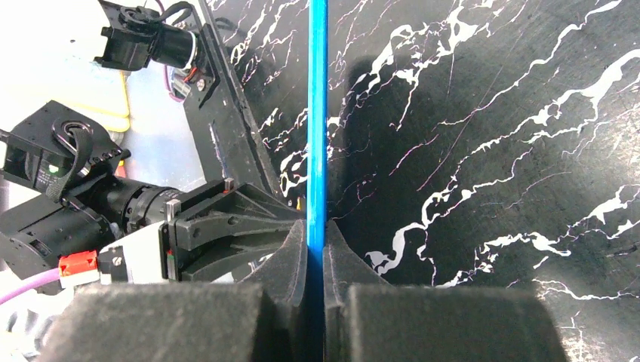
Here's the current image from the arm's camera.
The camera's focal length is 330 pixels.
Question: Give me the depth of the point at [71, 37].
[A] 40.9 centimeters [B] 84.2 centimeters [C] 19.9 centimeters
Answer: [A]

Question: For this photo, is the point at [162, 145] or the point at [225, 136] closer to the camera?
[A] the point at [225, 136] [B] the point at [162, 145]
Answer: [A]

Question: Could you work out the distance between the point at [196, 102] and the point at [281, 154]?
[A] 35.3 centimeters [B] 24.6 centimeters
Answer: [B]

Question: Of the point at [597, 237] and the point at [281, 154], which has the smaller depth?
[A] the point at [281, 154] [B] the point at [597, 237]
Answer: [B]

